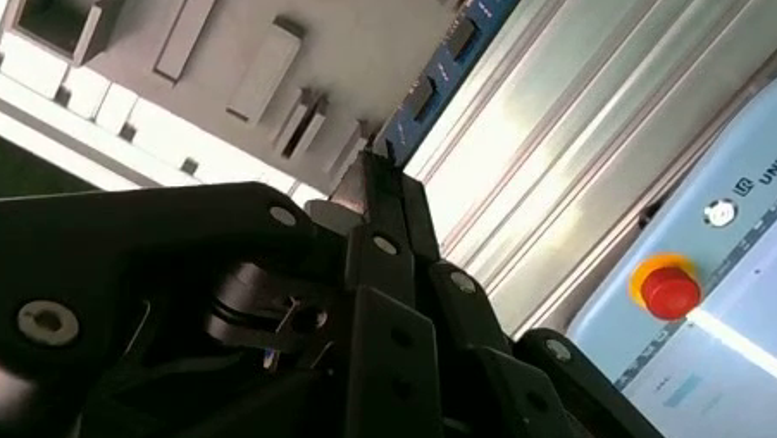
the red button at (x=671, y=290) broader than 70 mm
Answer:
no
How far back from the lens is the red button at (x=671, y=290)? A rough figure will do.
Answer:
37 cm
